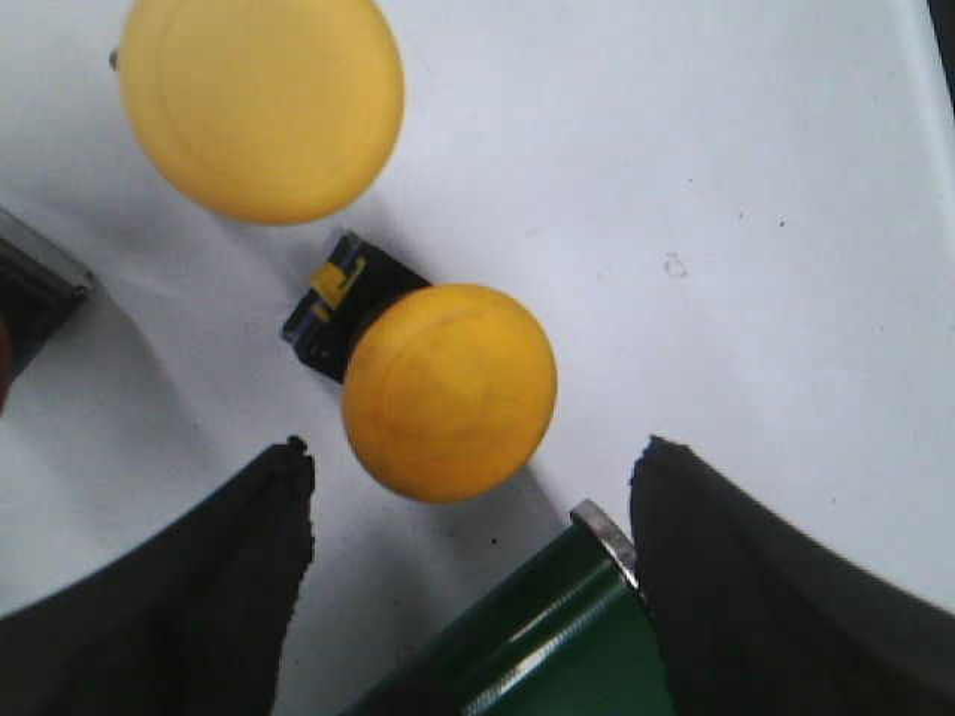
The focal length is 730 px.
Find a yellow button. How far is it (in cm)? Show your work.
Pixel: (266, 105)
Edge pixels: (127, 111), (402, 111)
Size in the image = 402 - 127 = 275 px
Actual size ≈ 3.7 cm
Distance from the camera = focal length × actual size / size in the image = 730 × 3.7 / 275 = 9.8 cm
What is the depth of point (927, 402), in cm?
27.6
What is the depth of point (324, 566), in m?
0.198
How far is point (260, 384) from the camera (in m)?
0.184
